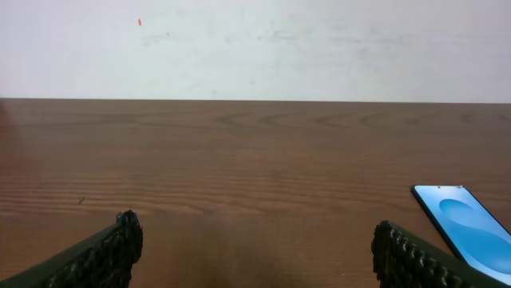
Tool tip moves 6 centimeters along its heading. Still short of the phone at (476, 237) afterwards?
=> yes
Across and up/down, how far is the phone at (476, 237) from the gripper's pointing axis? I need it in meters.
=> right 0.244, down 0.146
